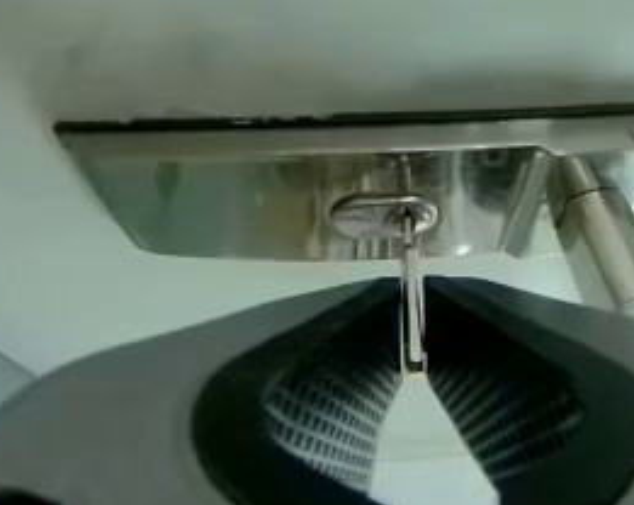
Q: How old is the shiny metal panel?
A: I can't tell its age from the photo.
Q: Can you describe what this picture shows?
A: A gripper with dark, ribbed fingers holds a thin metal piece up to an oval fitting on a shiny metal panel, which is set against a pale surface.
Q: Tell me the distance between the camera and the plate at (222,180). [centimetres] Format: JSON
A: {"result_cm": 11.3}
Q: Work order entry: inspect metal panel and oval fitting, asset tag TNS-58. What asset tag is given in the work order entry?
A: The asset tag is TNS-58.
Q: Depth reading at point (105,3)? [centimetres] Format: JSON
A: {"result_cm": 6.9}
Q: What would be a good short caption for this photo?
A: Gripper at a shiny metal panel
